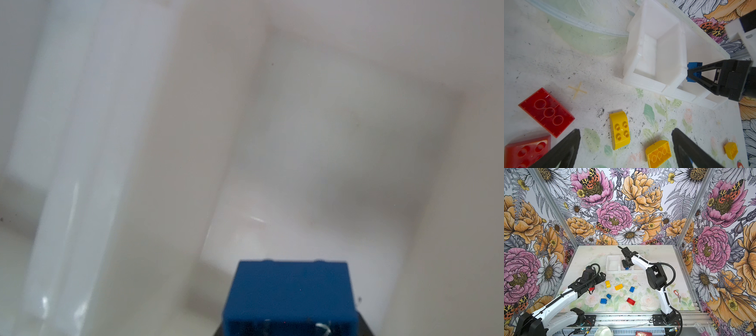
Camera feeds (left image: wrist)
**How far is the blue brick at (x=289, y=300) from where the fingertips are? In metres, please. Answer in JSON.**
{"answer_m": 0.028}

